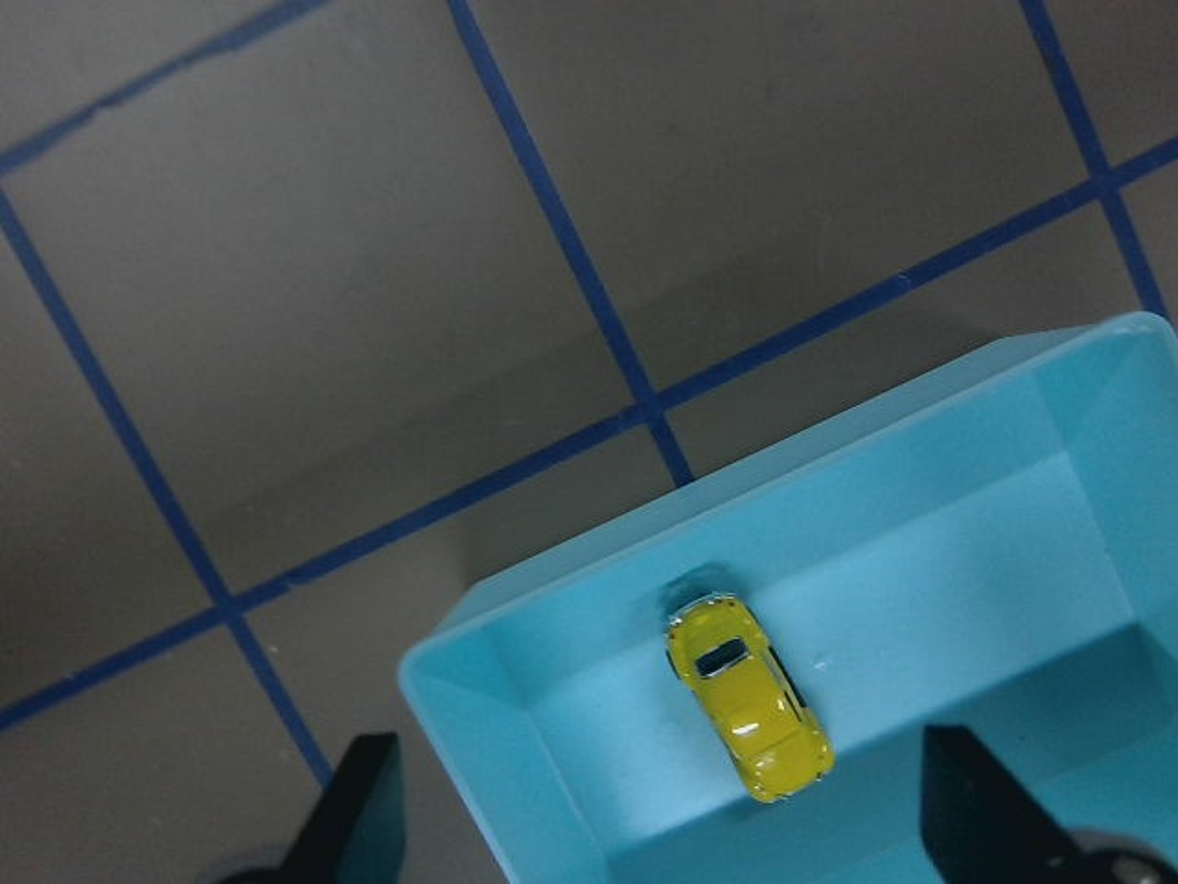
Could a parallel gripper set to 20 millimeters close around the yellow beetle car located at <722, 654>? no
How long is the yellow beetle car located at <722, 654> at its longest point? Report lengths in mm. 103 millimeters, roughly.
I want to know how far the yellow beetle car located at <722, 654> is from the camera. Report lengths in mm. Roughly 405 millimeters from the viewpoint.
